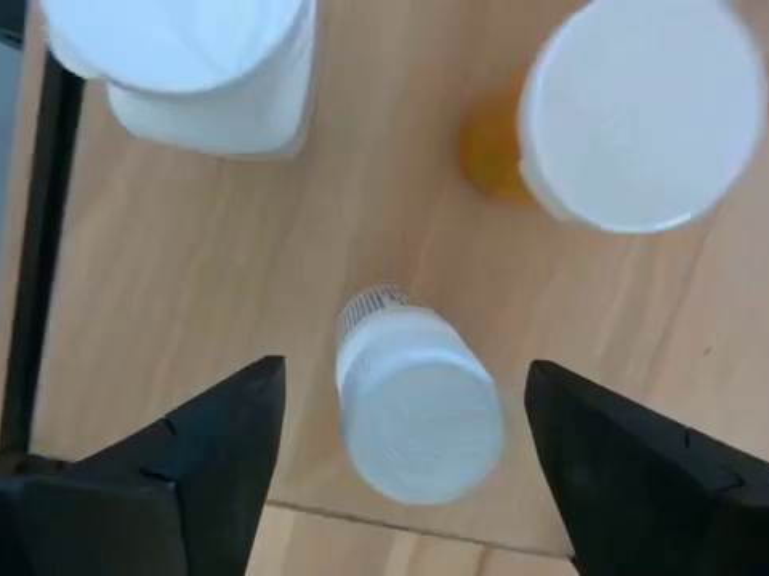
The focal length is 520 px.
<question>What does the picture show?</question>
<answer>Two black gripper fingers reach around a white-capped bottle on a light wooden surface, with two other white-lidded bottles nearby.</answer>
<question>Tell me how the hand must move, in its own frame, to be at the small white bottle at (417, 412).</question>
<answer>Right 0.002 m; down 0.005 m; back 0.003 m.</answer>
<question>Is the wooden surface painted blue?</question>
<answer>No, it's light brown.</answer>
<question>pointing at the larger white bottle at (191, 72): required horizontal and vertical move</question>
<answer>Left 0.037 m; up 0.060 m.</answer>
